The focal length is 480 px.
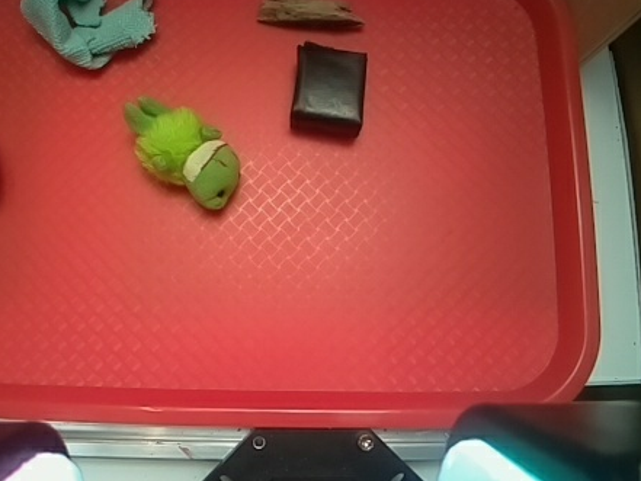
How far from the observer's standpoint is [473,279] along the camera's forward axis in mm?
307

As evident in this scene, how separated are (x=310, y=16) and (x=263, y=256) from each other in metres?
0.158

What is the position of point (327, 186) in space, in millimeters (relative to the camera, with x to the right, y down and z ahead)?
(5, -33, 305)

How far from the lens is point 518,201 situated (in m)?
0.320

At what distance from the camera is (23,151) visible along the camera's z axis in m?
0.285

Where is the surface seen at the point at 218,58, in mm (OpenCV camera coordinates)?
(-65, -119, 314)

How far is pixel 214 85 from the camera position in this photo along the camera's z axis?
0.309 metres

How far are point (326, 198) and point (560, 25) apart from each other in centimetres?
19.2

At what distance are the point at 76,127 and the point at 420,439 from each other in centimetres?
29.0

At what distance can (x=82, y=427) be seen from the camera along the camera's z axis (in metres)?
0.263

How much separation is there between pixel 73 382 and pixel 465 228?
0.848 ft

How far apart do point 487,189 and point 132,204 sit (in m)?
0.222

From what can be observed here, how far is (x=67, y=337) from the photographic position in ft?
0.878

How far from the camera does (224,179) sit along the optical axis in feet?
0.893

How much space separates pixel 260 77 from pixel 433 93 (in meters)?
0.112

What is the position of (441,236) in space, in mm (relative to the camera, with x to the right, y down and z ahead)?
(74, -3, 309)

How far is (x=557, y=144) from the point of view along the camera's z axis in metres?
0.325

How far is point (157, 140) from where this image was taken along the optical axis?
0.869 ft
